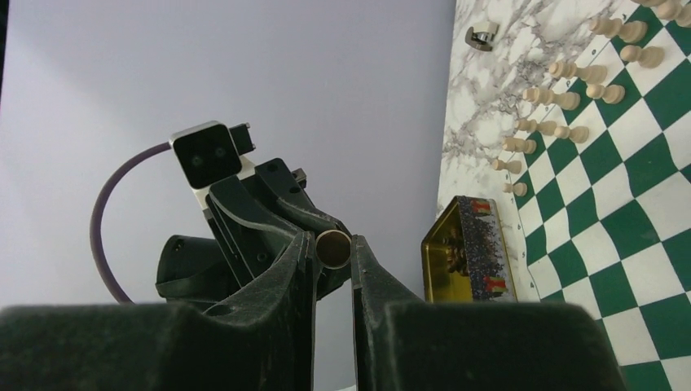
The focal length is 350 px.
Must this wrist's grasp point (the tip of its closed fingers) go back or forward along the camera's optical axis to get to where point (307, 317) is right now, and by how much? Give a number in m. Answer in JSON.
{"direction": "back", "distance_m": 0.054}

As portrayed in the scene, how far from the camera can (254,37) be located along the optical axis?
0.763m

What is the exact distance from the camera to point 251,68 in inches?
29.95

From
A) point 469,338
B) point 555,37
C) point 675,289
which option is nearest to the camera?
point 469,338

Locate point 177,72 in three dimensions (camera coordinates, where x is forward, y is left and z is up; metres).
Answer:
(0.748, 0.363, 0.266)

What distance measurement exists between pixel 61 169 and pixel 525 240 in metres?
0.868

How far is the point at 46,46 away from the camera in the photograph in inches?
28.67

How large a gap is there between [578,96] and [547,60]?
83 mm

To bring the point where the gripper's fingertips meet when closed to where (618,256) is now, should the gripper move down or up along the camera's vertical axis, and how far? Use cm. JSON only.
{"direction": "down", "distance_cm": 2.9}

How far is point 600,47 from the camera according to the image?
32.8 cm

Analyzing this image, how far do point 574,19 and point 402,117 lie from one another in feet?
1.415

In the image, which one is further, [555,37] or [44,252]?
[44,252]

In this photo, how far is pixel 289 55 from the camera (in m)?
0.768

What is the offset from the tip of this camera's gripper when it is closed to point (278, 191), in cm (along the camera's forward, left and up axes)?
(8.3, 4.0, 2.3)

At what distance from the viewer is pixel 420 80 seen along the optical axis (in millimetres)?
790

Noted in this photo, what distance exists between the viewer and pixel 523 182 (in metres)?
0.426

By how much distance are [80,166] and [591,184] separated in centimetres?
88.2

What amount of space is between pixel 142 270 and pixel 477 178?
678mm

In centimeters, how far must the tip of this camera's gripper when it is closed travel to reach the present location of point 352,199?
62.2

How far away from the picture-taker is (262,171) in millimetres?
248

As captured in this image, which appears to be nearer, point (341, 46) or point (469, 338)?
point (469, 338)

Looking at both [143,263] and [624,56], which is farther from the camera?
[143,263]

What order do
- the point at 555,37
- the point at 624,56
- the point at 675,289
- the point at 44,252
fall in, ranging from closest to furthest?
the point at 675,289
the point at 624,56
the point at 555,37
the point at 44,252

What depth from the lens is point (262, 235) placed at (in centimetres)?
22.1

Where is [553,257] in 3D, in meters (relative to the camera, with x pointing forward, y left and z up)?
(0.361, -0.212, -0.062)

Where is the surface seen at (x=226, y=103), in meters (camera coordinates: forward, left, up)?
(0.755, 0.258, 0.203)

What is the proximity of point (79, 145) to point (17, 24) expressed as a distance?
27.8cm
